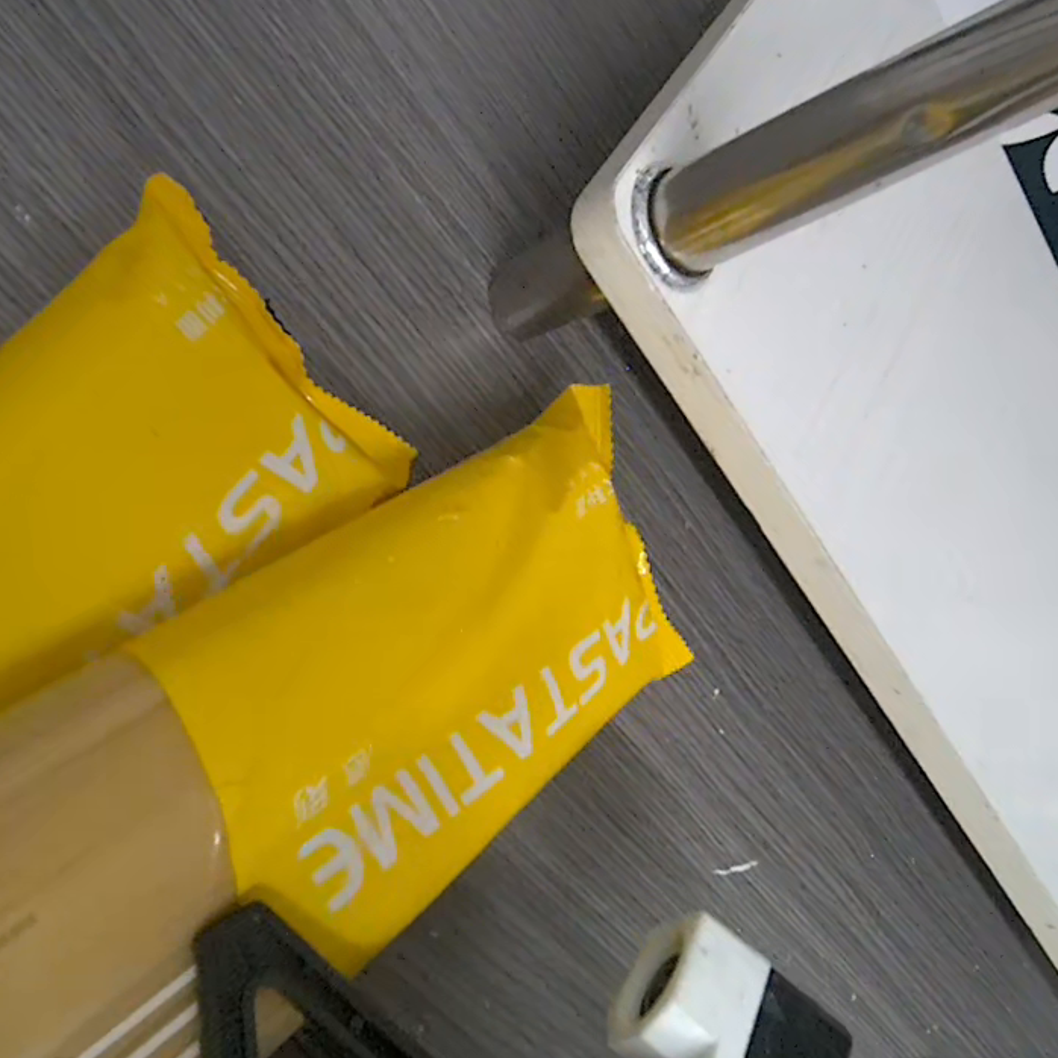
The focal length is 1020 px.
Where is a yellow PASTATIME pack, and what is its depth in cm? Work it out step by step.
Location: (420, 661)
Edge pixels: (355, 523), (520, 809)
Apparent size = √((520 - 355)² + (809 - 523)²) = 330 px
Physical size ≈ 7.8 cm
Distance from the camera = focal length × physical size / apparent size = 1020 × 7.8 / 330 = 24.1 cm
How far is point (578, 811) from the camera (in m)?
0.30
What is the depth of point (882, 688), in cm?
31.4
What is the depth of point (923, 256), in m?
0.34
